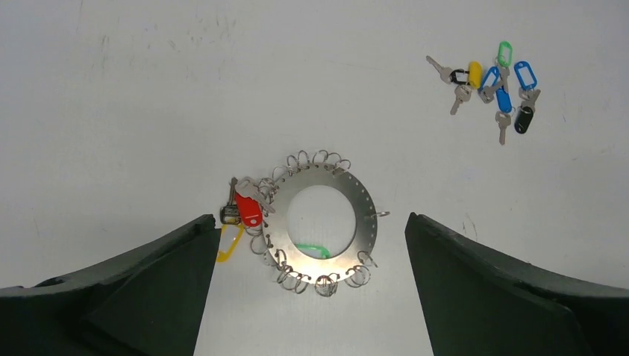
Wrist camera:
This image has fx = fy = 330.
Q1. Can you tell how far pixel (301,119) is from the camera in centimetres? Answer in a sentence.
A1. From where the picture was taken, pixel (301,119) is about 40.6cm away.

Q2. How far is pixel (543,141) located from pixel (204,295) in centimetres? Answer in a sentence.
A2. The segment joining pixel (543,141) and pixel (204,295) has a length of 55.1cm.

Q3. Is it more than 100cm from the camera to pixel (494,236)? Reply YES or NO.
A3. NO

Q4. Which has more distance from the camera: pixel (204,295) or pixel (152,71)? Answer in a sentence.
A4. From the camera's viewpoint, the farther of pixel (152,71) and pixel (204,295) is pixel (152,71).

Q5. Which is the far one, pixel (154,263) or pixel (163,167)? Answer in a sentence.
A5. Comparing pixel (154,263) with pixel (163,167), the object at greater depth is pixel (163,167).

